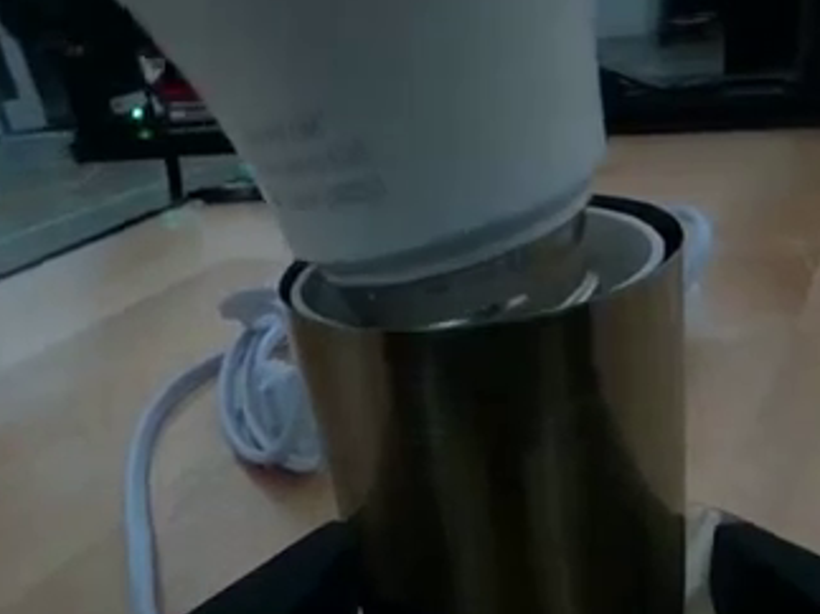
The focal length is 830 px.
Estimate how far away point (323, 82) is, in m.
0.065
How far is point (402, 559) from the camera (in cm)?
9.3
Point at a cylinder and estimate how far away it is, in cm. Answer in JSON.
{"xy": [503, 424], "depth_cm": 8.0}
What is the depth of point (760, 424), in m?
0.196
